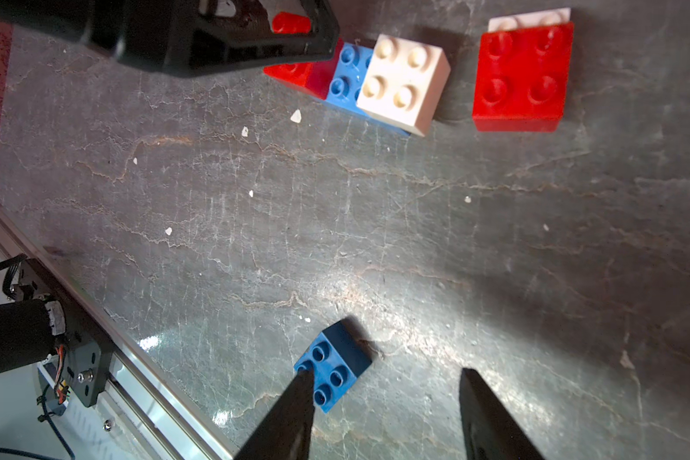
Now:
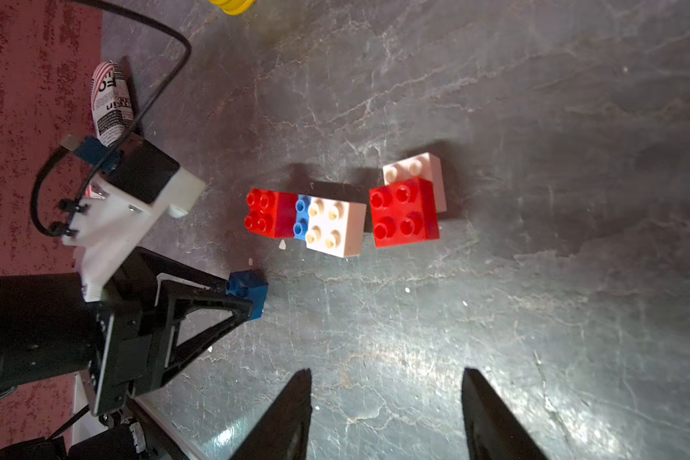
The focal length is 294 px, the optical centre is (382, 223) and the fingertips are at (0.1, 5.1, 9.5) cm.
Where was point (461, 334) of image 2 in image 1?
[529, 263]
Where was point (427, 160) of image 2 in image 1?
[565, 18]
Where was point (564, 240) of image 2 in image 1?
out of view
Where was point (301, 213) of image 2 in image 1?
[345, 67]
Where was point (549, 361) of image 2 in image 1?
[643, 312]
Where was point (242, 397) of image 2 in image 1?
[206, 294]
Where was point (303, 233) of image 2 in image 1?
[344, 93]
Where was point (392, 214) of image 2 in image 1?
[515, 70]
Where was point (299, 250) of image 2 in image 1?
[320, 127]
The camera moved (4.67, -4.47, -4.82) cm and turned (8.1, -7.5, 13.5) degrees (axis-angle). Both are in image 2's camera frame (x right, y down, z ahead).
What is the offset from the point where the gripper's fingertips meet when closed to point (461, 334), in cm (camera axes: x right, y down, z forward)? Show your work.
Same point in image 1: (529, 263)
Lens distortion: small
Corrected for the turn = (529, 263) rotated by (-8.1, 7.5, -13.5) degrees = (596, 267)
Parallax in x = 596 - 461 = 135 px
Pixels from centre = 596 - 382 = 214 px
Depth = (focal length * move right - pixels from centre * move ahead) / parallax = (294 * 4.67 - 214 * (-4.82)) / 135 = (1372.98 - (-1031.48)) / 135 = 2404.46 / 135 = 17.8 cm
Right of the camera: about 4.8 cm
Down from the camera: about 6.3 cm
From the fingertips = (right, down, depth) - fingertips = (4.8, 6.3, 17.8) - (0.1, 5.1, 9.5) = (4.7, 1.2, 8.3) cm
Is that point where the fingertips would close? no
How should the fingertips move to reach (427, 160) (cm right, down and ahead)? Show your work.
Same point in image 1: (565, 18)
Lens distortion: small
Corrected for the turn = (565, 18) rotated by (-8.1, 7.5, -13.5) degrees = (552, 22)
Parallax in y = 22 - 160 = -138 px
Pixels from centre = 22 - 223 = -201 px
Depth = (focal length * move down - pixels from centre * move ahead) / parallax = (294 * (-4.47) - (-201) * (-4.82)) / (-138) = (-1314.18 - 968.82) / (-138) = -2283 / (-138) = 16.5 cm
Right of the camera: about 2.5 cm
Down from the camera: about -3.3 cm
From the fingertips = (right, down, depth) - fingertips = (2.5, -3.3, 16.5) - (0.1, 5.1, 9.5) = (2.4, -8.4, 7.0) cm
Is that point where the fingertips would close? no
